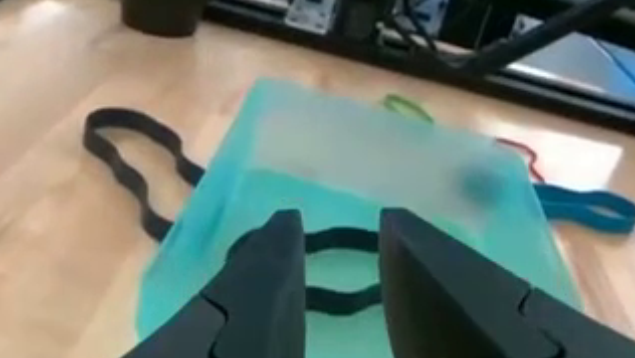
What's the camera depth reading for point x=131, y=177? In cm, please. Round it. Number only.
Answer:
40
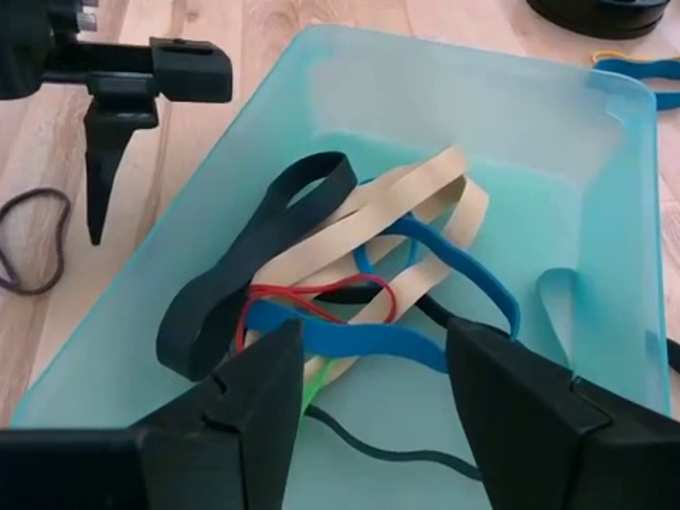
What's the camera depth reading for point x=381, y=139? In cm, please. Round it. Number only.
Answer:
31
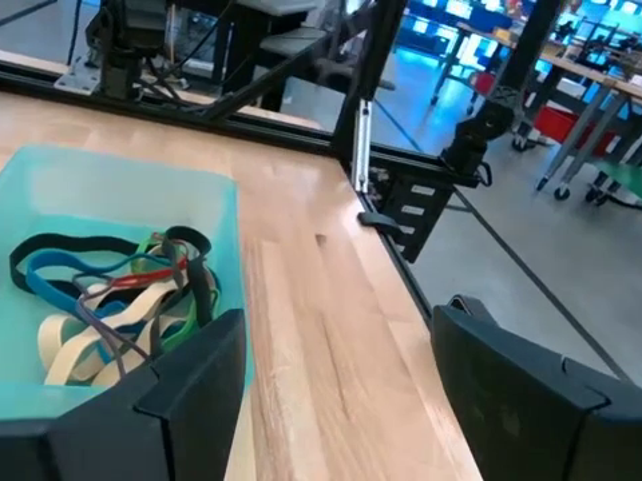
What's the camera depth reading for point x=476, y=430? In cm, please. Round it. Number only.
Answer:
9
